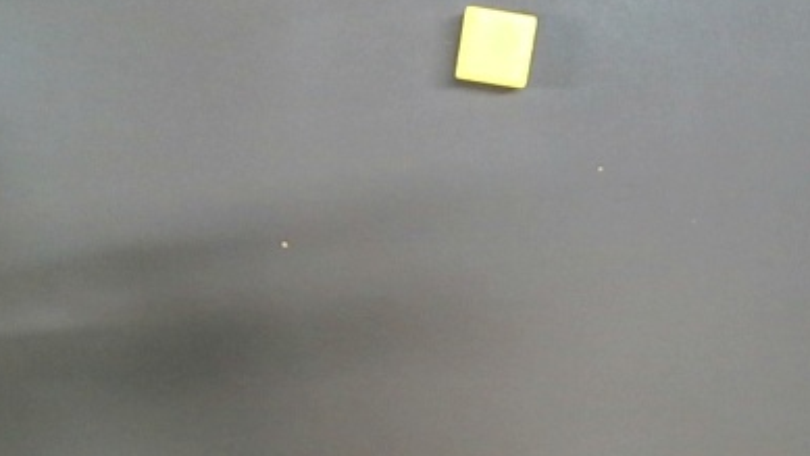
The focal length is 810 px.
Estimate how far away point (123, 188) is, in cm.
61.0
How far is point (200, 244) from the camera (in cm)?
61.5
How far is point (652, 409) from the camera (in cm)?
63.2
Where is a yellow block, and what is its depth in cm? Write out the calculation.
Pixel: (496, 48)
Edges: (490, 84), (502, 10)
Size in the image = sqrt((502 - 490)^2 + (84 - 10)^2) = 75 px
Real size: about 5.0 cm
Depth = focal length * real size / size in the image = 810 * 5.0 / 75 = 54.0 cm
